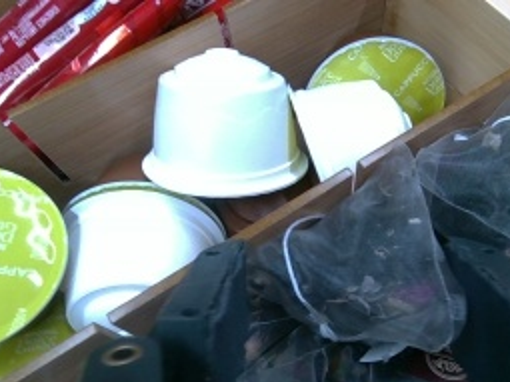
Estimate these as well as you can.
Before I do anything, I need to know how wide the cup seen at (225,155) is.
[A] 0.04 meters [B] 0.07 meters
A
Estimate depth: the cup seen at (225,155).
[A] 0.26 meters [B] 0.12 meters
B
